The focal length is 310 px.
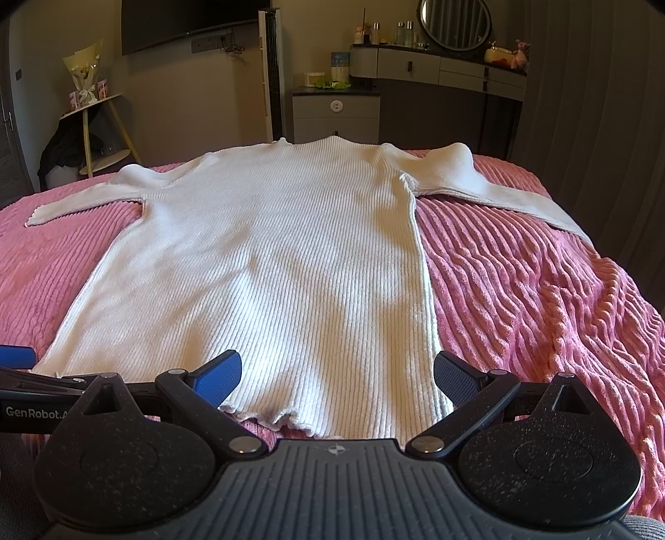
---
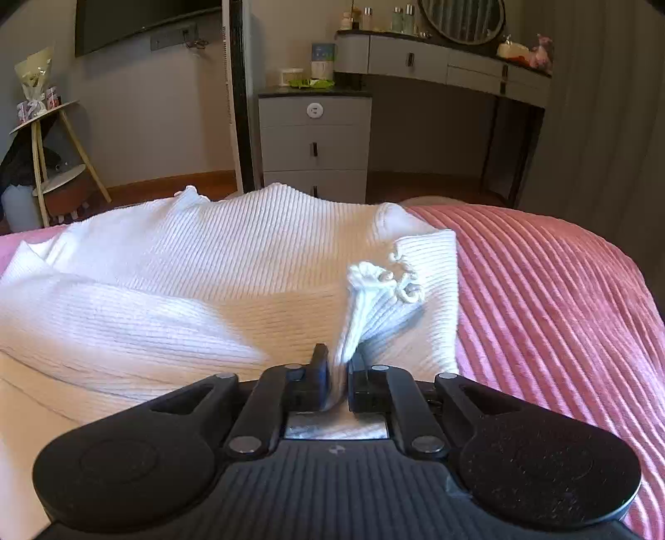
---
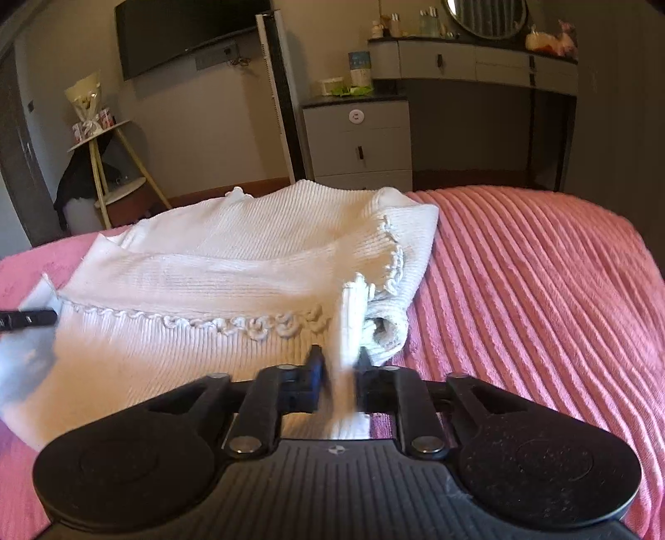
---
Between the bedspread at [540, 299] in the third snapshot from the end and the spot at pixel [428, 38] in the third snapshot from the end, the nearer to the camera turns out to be the bedspread at [540, 299] in the third snapshot from the end.
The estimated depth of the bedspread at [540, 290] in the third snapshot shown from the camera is 19.7 cm.
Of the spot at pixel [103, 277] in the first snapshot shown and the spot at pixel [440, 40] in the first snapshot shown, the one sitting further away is the spot at pixel [440, 40] in the first snapshot shown.
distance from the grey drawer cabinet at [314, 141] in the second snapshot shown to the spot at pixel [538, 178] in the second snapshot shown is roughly 93.3 cm
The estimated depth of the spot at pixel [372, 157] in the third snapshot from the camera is 114.4 cm.
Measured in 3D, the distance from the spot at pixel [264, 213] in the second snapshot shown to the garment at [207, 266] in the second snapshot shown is 7.3 cm.
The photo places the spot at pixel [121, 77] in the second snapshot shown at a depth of 108.3 cm.
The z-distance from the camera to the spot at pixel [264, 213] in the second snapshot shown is 26.2 cm.
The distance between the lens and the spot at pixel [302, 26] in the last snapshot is 109.2 cm.
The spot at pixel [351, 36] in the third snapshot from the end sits 128.2 cm from the camera.
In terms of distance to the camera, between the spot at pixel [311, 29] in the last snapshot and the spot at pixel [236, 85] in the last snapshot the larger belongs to the spot at pixel [236, 85] in the last snapshot.
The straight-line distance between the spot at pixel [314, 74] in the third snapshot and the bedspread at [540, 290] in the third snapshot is 148.0 cm.
